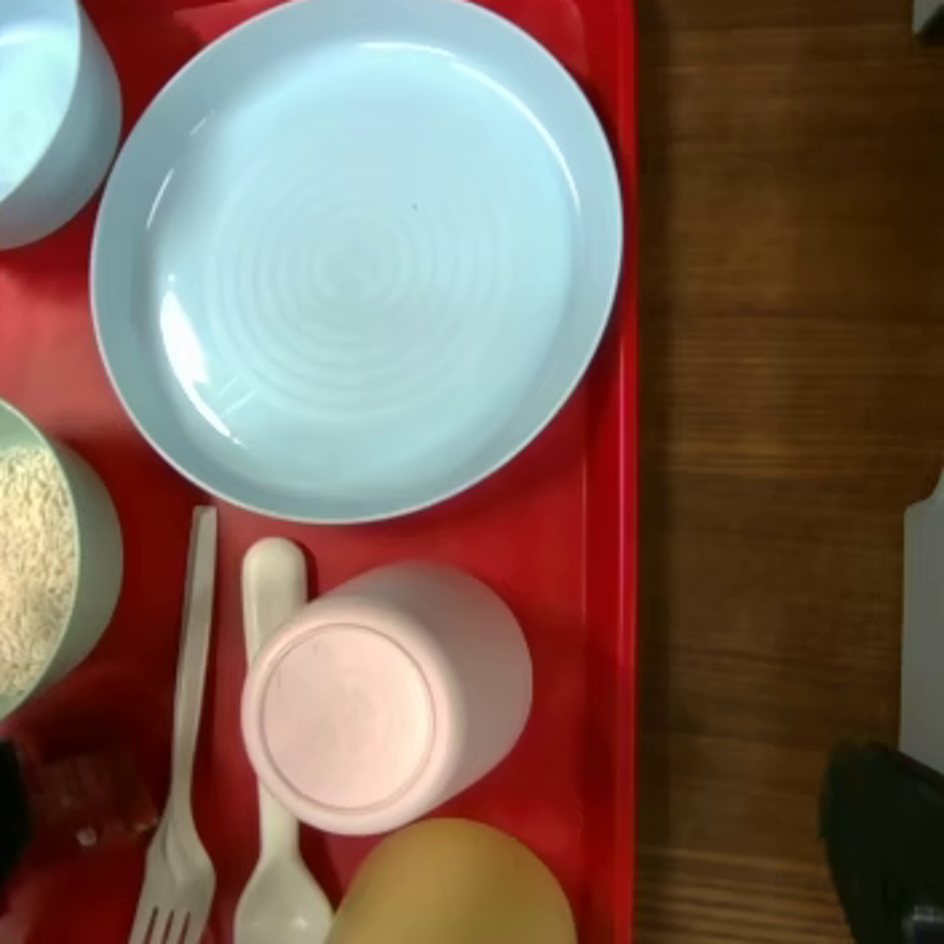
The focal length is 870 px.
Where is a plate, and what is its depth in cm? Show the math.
Position in the image: (357, 250)
Endpoints: (162, 450), (551, 60)
Size in pixels = sqrt((551 - 162)**2 + (450 - 60)**2) = 551 px
Actual size ~ 18.6 cm
Depth = focal length * actual size / size in pixels = 870 * 18.6 / 551 = 29.4 cm
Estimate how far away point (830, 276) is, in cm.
27.9
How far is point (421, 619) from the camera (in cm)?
21.4
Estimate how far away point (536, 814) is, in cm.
27.7
